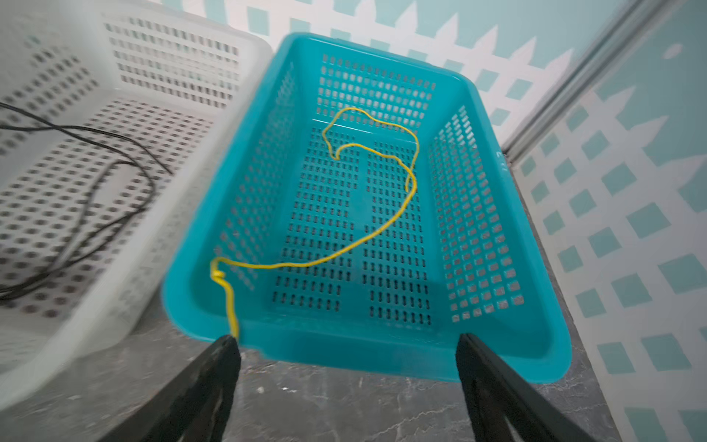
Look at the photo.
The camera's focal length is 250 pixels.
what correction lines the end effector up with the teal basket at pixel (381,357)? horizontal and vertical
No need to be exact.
Right by 2 cm, down by 4 cm
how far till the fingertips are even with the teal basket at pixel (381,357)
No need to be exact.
3 cm
